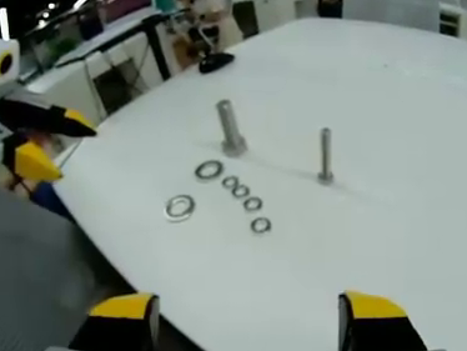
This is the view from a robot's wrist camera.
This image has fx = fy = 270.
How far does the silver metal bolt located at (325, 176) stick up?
around 5.6 centimetres
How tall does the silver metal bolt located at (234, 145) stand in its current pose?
around 6.6 centimetres
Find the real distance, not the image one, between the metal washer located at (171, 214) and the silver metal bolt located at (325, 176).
around 16.6 centimetres
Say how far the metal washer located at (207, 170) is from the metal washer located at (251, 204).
around 8.2 centimetres
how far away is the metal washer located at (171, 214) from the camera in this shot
around 27.8 centimetres
